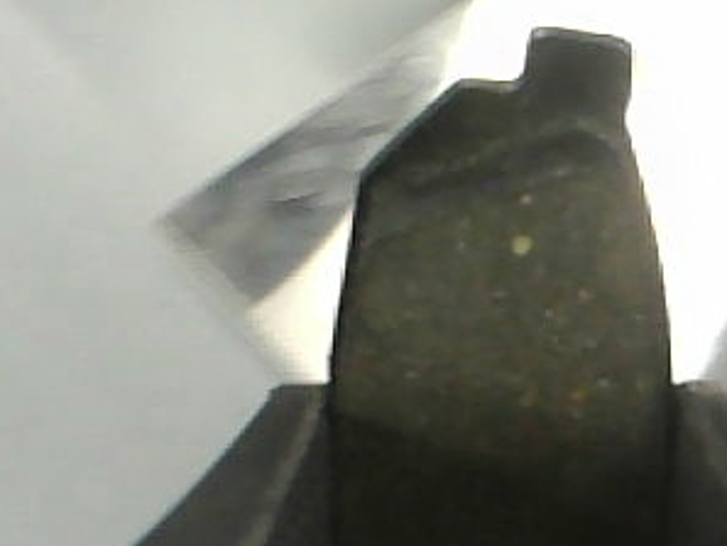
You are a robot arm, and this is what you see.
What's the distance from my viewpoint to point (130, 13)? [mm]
1880 millimeters
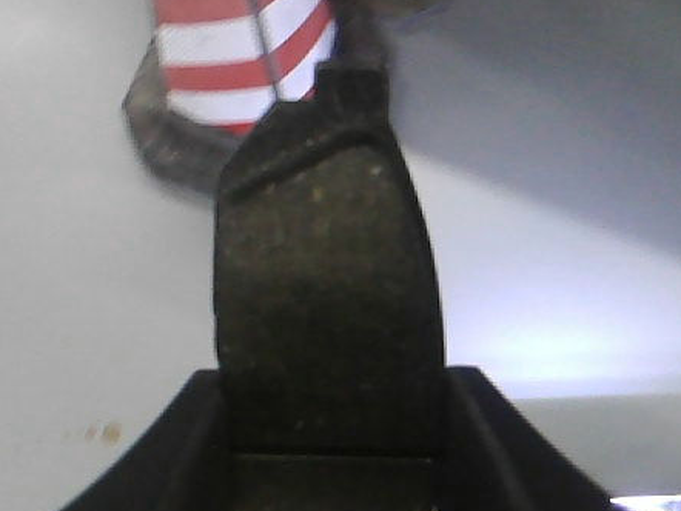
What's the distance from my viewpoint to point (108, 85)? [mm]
1212 millimeters
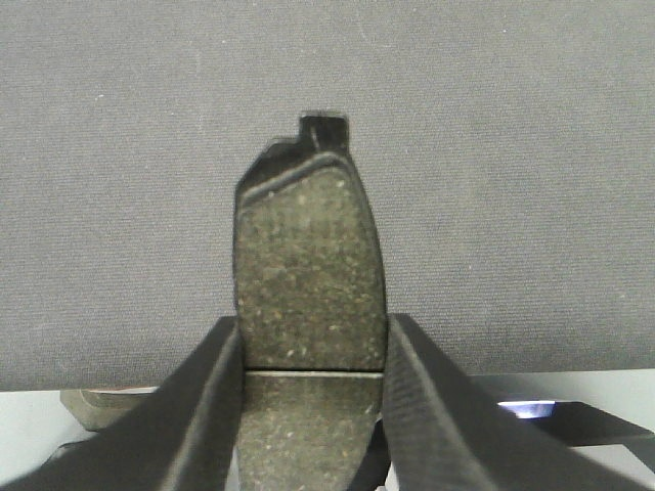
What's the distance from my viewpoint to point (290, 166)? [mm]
106 millimeters
